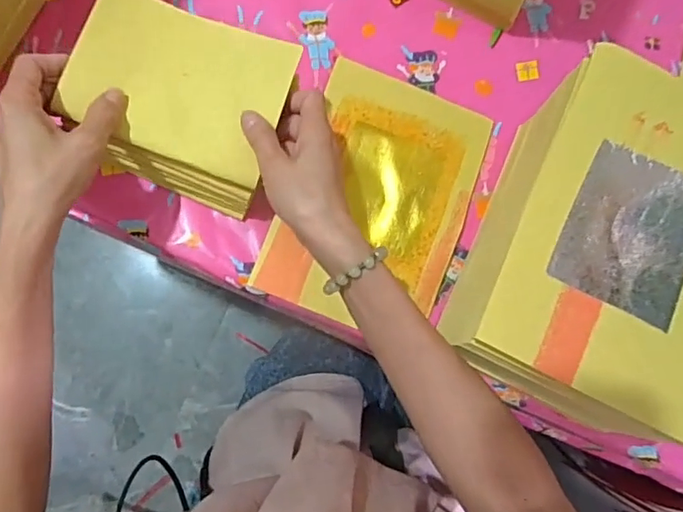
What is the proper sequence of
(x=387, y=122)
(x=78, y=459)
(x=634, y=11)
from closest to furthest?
(x=387, y=122), (x=634, y=11), (x=78, y=459)

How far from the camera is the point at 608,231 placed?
0.369m

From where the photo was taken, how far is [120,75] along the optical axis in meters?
0.383

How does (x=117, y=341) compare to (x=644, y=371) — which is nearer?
(x=644, y=371)

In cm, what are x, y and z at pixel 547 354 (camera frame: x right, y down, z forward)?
(13.3, 6.4, 34.6)

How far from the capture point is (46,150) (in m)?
0.324

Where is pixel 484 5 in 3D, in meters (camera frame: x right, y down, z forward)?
(0.131, -0.230, 0.487)

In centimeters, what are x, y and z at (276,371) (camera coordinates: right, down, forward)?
(-7.8, 13.7, 61.3)

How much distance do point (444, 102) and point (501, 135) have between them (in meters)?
0.064

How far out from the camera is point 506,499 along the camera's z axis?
346 mm

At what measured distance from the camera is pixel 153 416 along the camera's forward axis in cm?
112.6

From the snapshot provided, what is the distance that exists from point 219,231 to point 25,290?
0.171 metres

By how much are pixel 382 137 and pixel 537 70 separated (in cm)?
17.3

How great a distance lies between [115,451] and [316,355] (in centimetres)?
73.3

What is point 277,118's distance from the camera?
0.396 m

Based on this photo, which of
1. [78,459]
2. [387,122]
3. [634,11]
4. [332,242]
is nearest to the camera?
[332,242]

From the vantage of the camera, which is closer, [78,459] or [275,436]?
[275,436]

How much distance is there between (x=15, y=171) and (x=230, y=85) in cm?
16.5

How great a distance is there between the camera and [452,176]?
0.482m

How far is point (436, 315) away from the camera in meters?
0.469

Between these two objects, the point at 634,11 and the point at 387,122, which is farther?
the point at 634,11

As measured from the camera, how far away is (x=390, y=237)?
46.4 centimetres

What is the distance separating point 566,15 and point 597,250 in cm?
29.5
